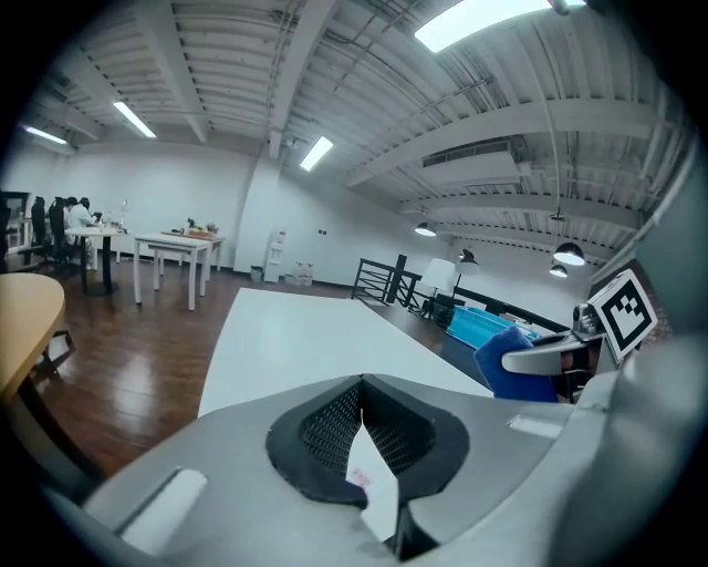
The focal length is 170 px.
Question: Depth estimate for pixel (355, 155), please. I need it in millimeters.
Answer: Around 2735mm.

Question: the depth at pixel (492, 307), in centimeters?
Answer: Around 114cm.

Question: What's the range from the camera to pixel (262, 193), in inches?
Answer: Around 116in.

